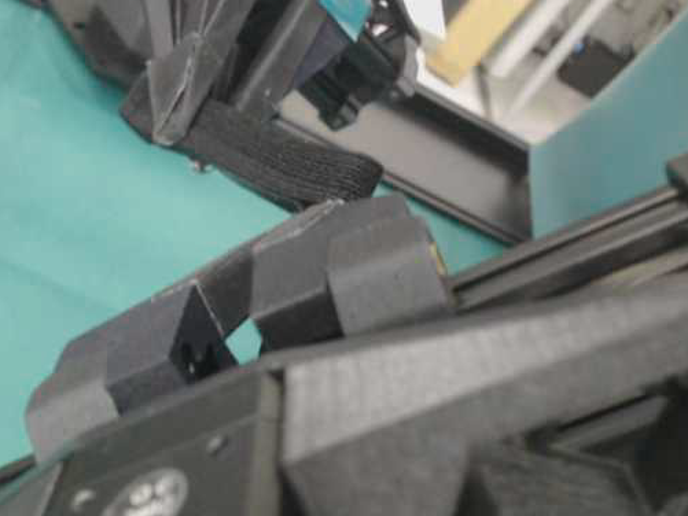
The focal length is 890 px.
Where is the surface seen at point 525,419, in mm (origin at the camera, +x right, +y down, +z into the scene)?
(19, 17, 91)

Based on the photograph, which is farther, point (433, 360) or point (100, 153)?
point (100, 153)

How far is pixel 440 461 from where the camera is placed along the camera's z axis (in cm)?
9.0

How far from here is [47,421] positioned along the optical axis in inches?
5.00

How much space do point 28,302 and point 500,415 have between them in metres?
0.435

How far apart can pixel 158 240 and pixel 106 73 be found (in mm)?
136

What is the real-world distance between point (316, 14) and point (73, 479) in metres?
0.235

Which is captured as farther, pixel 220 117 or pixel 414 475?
pixel 220 117

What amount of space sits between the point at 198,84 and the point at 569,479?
20.3 centimetres

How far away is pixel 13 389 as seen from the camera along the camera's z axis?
1.464ft

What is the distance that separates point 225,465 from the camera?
3.48 inches

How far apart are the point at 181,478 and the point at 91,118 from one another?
0.544 m

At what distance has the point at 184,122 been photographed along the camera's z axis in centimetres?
26.6

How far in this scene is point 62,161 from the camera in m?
0.560

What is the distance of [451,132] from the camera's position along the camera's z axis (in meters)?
0.870

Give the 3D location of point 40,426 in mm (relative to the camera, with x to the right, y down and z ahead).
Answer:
(-44, 24, 127)

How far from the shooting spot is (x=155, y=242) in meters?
0.567

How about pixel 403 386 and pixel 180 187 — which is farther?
pixel 180 187

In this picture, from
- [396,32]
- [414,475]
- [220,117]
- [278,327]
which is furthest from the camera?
[396,32]

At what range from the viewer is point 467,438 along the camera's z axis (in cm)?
9.1

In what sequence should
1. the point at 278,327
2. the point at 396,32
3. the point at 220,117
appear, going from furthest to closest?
the point at 396,32, the point at 220,117, the point at 278,327

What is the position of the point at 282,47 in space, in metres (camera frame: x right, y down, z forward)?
(-0.020, -0.070, 0.298)
